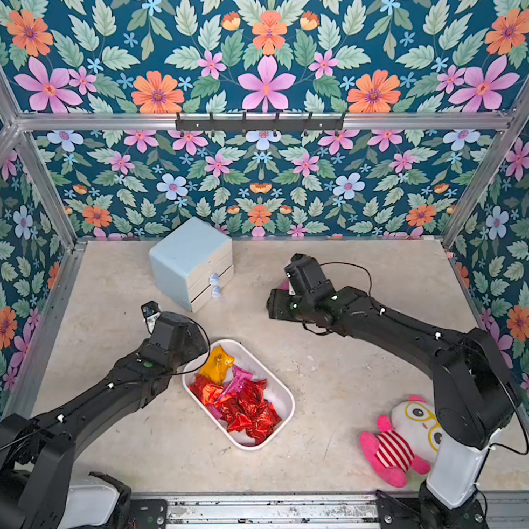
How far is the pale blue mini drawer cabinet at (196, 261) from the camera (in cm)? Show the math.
Edges: (169, 289), (224, 233)
Physical size ≈ 20.2 cm
Size in the image = √((224 - 169)² + (289 - 233)²) = 78 px
Focal length ≈ 390 px
Depth = focal length × physical size / size in the image = 390 × 20.2 / 78 = 101.0 cm
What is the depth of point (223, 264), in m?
1.035
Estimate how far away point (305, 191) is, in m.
1.138
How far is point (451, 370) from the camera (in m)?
0.481
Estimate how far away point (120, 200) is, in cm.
115.2
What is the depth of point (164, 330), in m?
0.688
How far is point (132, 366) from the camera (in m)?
0.636
